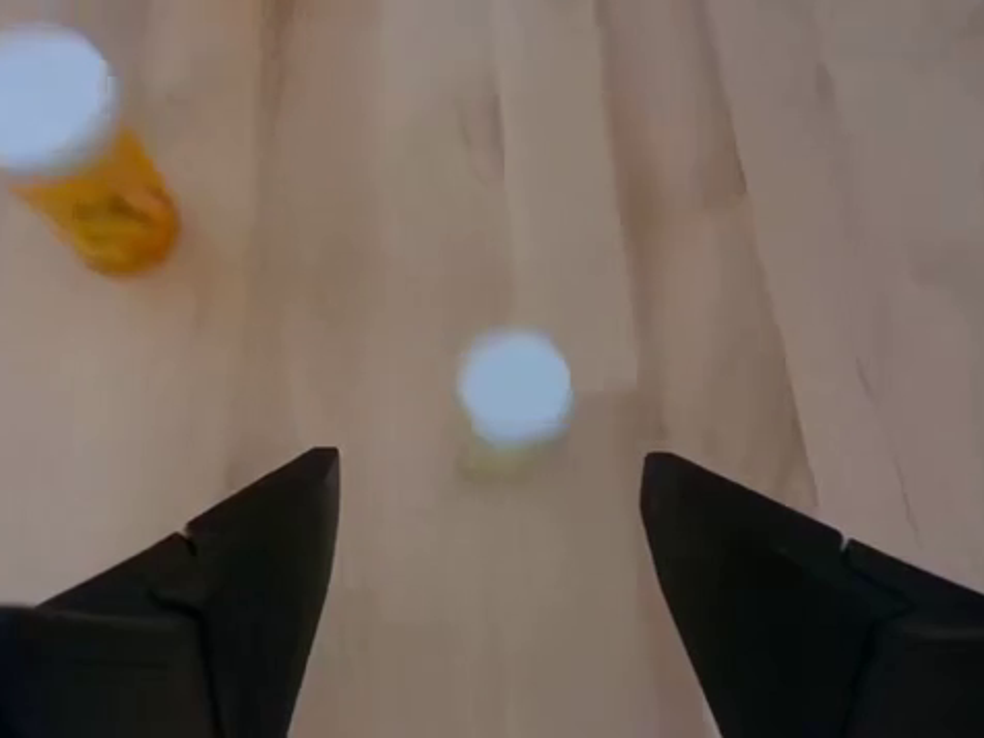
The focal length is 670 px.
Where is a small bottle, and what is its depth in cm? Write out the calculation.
Position in the image: (27, 96)
Opposite edges: (23, 198), (118, 92)
Span in the image = √((118 - 23)² + (198 - 92)²) = 142 px
Actual span ≈ 3.9 cm
Depth = focal length × actual span / span in the image = 670 × 3.9 / 142 = 18.4 cm
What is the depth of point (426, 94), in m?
0.27
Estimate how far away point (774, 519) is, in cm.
7.9
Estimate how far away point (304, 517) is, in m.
0.09
